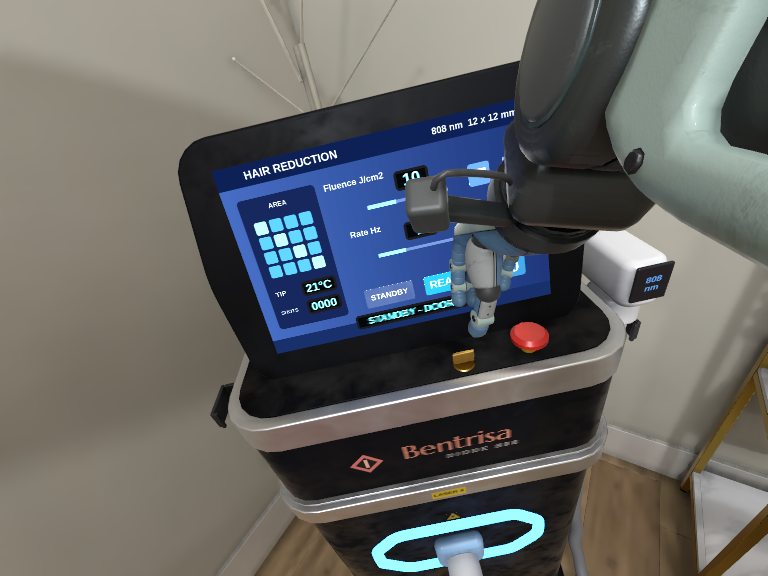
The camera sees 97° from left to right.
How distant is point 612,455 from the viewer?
3.771ft

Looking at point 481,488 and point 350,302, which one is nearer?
point 350,302

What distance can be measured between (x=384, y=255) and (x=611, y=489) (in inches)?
48.10

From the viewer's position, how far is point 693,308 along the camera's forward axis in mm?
764

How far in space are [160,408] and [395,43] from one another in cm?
98.9

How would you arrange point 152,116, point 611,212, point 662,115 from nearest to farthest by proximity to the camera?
1. point 662,115
2. point 611,212
3. point 152,116

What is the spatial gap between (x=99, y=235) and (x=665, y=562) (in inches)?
61.69

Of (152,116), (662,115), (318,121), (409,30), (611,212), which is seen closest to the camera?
(662,115)

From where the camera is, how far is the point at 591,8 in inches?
3.62

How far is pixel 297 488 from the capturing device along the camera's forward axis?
0.44m

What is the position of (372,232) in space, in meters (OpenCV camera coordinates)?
(-0.012, -0.059, 0.358)

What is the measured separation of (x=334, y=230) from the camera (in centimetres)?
35.5

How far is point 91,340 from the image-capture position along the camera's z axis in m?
0.64

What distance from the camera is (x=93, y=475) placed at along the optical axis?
67.6cm

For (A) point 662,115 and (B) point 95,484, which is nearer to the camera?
(A) point 662,115

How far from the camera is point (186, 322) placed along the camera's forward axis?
779 mm

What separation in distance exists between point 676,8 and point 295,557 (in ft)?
4.71

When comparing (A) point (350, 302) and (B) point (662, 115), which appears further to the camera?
(A) point (350, 302)

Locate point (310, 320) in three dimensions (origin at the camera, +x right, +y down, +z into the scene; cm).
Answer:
(-8.4, 3.7, 38.6)

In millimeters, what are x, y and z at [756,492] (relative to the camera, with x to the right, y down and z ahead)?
(994, 545, 900)

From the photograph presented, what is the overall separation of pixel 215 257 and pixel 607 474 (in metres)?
1.35

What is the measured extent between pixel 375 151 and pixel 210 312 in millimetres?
671

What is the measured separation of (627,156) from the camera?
8.0 cm
